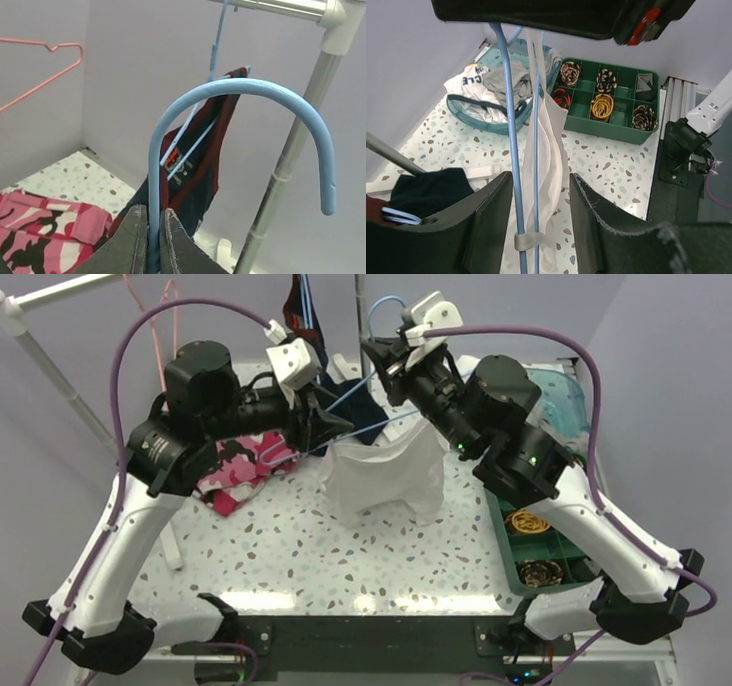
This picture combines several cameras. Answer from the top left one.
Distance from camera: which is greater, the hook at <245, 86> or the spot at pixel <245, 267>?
the spot at pixel <245, 267>

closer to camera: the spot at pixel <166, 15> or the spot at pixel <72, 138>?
the spot at pixel <166, 15>

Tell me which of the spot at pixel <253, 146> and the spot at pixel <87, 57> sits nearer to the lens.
the spot at pixel <253, 146>

